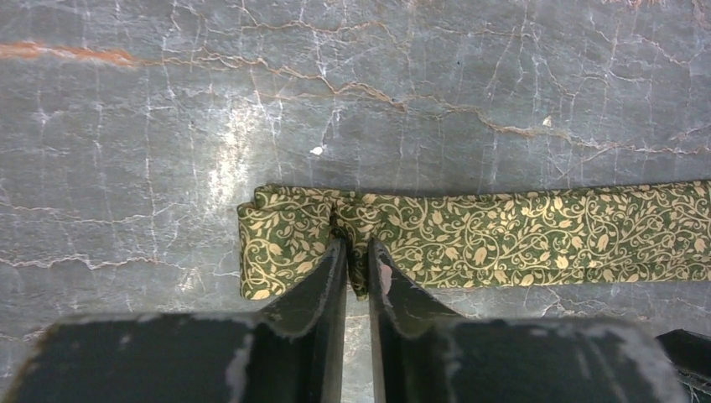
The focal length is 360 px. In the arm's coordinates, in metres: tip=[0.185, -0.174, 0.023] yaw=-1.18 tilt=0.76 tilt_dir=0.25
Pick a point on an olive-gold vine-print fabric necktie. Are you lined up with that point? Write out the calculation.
Olive-gold vine-print fabric necktie: at (618, 234)
Going straight down, the gripper lands at: (355, 246)
Gap right in the image ≈ 0.123 m
Gap up in the image ≈ 0.001 m
Image right, in the arm's axes = (cos(yaw), sin(yaw)) = (cos(-1.18), sin(-1.18)) = (0.381, -0.925)
Image up, in the arm's axes = (-sin(yaw), cos(yaw)) = (0.925, 0.381)
Move = gap right × image right + gap up × image up = 0.123 × (0.381, -0.925) + 0.001 × (0.925, 0.381) = (0.048, -0.113) m
Target = tip + move = (0.185, -0.174) + (0.048, -0.113) = (0.233, -0.287) m
Length of the move = √(0.048² + (-0.113)²) = 0.123 m
Lined up (within 0.02 m)? 0.123 ≥ 0.02, so no
